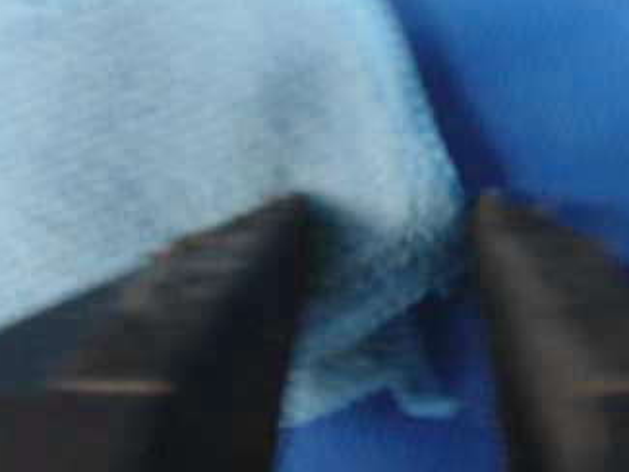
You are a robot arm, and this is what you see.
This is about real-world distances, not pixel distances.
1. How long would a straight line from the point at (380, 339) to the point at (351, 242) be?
Around 14 millimeters.
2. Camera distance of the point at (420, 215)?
About 171 millimeters.
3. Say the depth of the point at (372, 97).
175 millimeters.
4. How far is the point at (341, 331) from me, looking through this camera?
171 millimeters, roughly.
